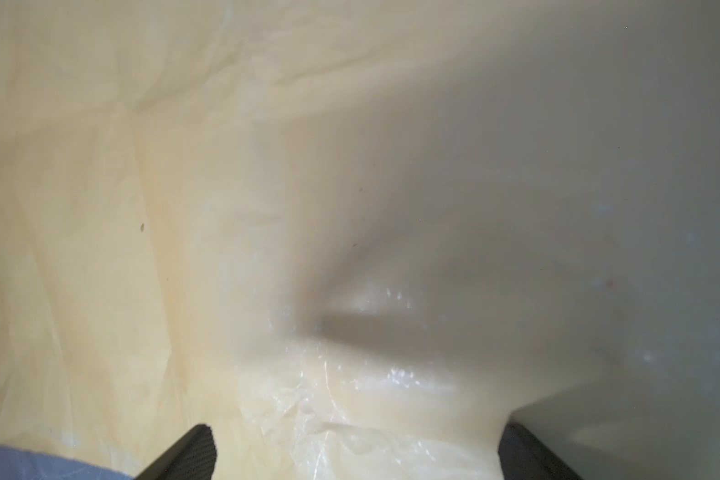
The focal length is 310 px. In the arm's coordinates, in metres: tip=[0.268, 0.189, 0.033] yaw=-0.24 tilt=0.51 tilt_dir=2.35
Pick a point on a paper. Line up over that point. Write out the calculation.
Paper: pixel (342, 229)
Going straight down, the gripper lands at: (378, 397)
Error right in the picture ~ -0.013 m
Error up in the picture ~ 0.059 m
Picture right, in the arm's axes = (cos(yaw), sin(yaw)) = (cos(-0.24), sin(-0.24)) = (0.971, -0.238)
Picture up, in the arm's axes = (-sin(yaw), cos(yaw)) = (0.238, 0.971)
Move = error right * picture right + error up * picture up = -0.013 * (0.971, -0.238) + 0.059 * (0.238, 0.971) = (0.001, 0.060) m
Goal = tip + move = (0.268, 0.189) + (0.001, 0.060) = (0.269, 0.249) m
Length of the move = sqrt(0.001**2 + 0.060**2) = 0.060 m
Already lined up (within 0.02 m)? 0.060 >= 0.02, so no
